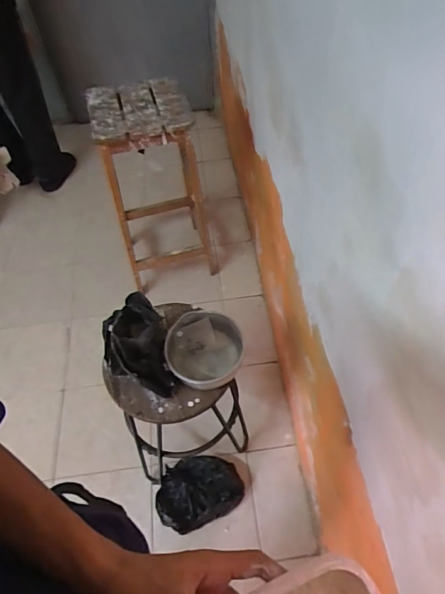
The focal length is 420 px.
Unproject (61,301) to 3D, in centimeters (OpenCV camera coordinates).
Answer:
(-68.0, 1.7, 179.1)

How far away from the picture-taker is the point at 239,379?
59.99 inches

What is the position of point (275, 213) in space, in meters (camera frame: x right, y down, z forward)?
(0.175, -0.275, 1.399)

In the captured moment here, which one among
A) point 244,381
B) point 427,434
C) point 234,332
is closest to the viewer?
point 427,434

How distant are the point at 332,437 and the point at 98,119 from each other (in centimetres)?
108.8

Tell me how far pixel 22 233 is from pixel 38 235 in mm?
90

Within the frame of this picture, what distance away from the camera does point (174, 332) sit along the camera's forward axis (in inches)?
41.61

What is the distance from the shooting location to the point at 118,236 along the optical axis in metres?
1.965

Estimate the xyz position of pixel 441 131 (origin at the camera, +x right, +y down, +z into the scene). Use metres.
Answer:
(0.544, -0.410, 1.055)

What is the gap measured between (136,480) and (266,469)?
41.8 centimetres

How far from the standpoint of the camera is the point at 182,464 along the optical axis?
4.340 feet

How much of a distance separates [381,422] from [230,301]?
1185 mm

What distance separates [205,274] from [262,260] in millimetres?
251

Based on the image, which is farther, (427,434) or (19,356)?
(19,356)

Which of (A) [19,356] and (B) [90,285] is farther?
(B) [90,285]

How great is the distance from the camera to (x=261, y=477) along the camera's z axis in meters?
1.357

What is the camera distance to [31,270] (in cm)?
186.8

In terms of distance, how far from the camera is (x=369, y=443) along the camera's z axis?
26.40 inches

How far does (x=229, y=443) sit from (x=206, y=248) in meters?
0.798

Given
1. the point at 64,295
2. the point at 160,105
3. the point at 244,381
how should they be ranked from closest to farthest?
the point at 160,105
the point at 244,381
the point at 64,295

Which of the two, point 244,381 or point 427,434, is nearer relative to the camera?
point 427,434

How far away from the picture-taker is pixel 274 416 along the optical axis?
4.777 feet

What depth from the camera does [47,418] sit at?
4.949ft
